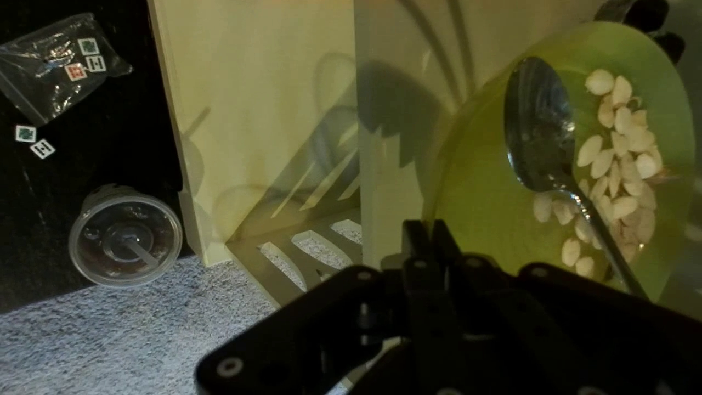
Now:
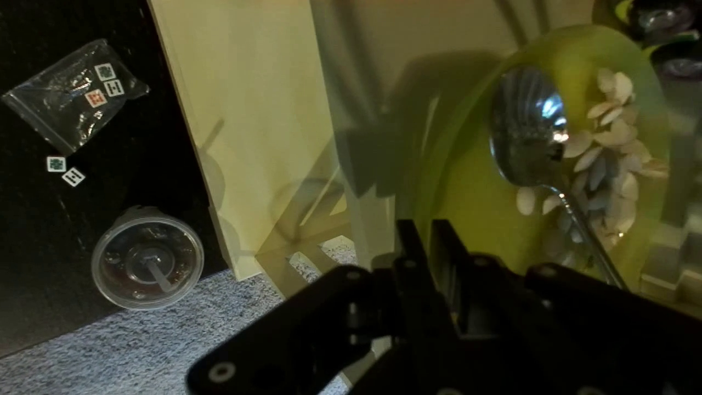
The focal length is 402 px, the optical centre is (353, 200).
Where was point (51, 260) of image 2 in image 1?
[7, 233]
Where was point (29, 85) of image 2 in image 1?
[4, 49]
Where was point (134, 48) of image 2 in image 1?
[120, 26]
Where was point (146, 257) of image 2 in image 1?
[125, 235]
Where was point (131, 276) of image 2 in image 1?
[108, 253]
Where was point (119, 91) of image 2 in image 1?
[101, 67]
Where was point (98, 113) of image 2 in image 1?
[77, 87]
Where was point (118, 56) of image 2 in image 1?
[103, 32]
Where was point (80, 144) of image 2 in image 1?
[53, 115]
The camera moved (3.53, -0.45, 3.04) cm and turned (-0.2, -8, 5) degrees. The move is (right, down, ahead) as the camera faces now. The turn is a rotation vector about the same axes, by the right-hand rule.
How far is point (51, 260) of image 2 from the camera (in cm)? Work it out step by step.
Same point in image 1: (7, 233)
Lens distortion: small
Corrected for the turn = (7, 233) rotated by (0.2, 8, -5) degrees = (98, 253)
Parallax in x = 98 - 51 = 47 px
Pixels from centre = 98 - 353 = -255 px
Depth = (focal length * move right - pixels from centre * move ahead) / parallax = (402 * 3.53 - (-255) * 3.04) / 47 = (1419.06 - (-775.2)) / 47 = 2194.26 / 47 = 46.7 cm
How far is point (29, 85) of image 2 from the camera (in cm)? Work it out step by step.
Same point in image 1: (4, 49)
Lens distortion: small
Corrected for the turn = (4, 49) rotated by (0.2, 8, -5) degrees = (82, 88)
Parallax in x = 82 - 29 = 53 px
Pixels from centre = 82 - 353 = -271 px
Depth = (focal length * move right - pixels from centre * move ahead) / parallax = (402 * 3.53 - (-271) * 3.04) / 53 = (1419.06 - (-823.84)) / 53 = 2242.9 / 53 = 42.3 cm
